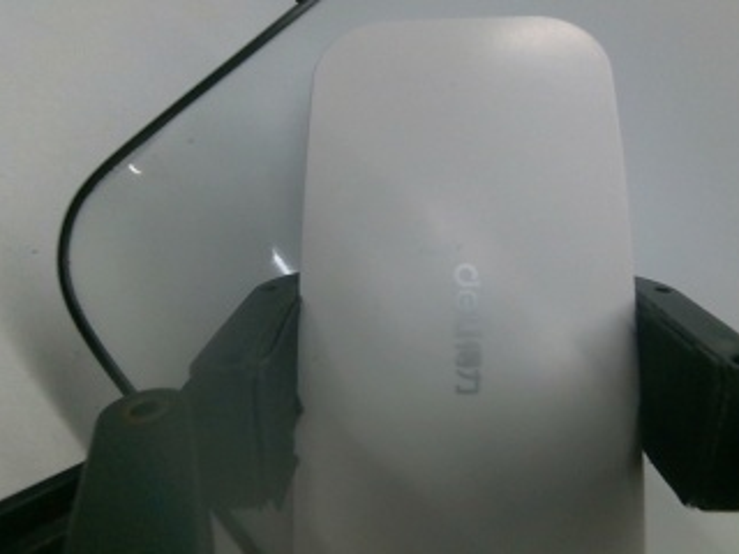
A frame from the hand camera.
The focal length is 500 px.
Point (349, 340) vs point (162, 176), which is nearer the lens? point (349, 340)
please estimate depth for point (331, 395)
I need it in centimetres. 8.5 cm
How far are point (349, 236) and point (349, 340) from each other? I need it in centimetres. 1.8 cm
please estimate depth for point (349, 236)
I need it in centimetres. 8.7 cm
How far apart are point (162, 176) and point (331, 395) in real space, point to point? I need it in centimetres. 7.9 cm
Between point (185, 188) and point (151, 504), what's closest to the camera? point (151, 504)
Looking at this photo, what's the depth of point (250, 109)? I need it in centimetres. 13.1 cm
